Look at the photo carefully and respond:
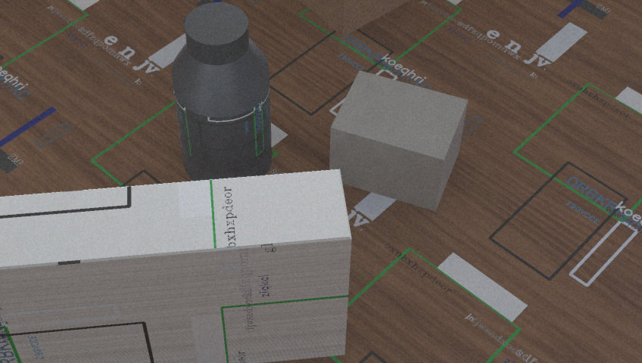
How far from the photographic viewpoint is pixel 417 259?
53.2 centimetres

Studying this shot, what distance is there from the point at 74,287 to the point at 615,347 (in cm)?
25.3

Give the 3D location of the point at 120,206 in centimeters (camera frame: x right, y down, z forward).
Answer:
(-8.2, 1.0, 43.2)

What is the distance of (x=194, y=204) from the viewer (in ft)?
1.421

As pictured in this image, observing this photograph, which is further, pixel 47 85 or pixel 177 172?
pixel 47 85

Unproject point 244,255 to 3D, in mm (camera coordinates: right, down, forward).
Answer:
(-31, 30, 424)

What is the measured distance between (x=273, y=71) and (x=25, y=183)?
15.6cm

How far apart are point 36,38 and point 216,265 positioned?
0.883ft

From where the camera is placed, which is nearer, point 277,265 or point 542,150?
point 277,265

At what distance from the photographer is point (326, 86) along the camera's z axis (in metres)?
0.608

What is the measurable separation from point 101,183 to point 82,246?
0.145 metres

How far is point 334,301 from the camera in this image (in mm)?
458

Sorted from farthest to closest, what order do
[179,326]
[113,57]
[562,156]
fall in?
[113,57] → [562,156] → [179,326]

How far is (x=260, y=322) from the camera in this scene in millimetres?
464

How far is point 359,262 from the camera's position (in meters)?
0.530

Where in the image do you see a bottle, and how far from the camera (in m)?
(222, 96), 0.504 m

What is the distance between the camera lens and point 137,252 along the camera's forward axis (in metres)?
0.417

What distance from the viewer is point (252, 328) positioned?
18.40 inches
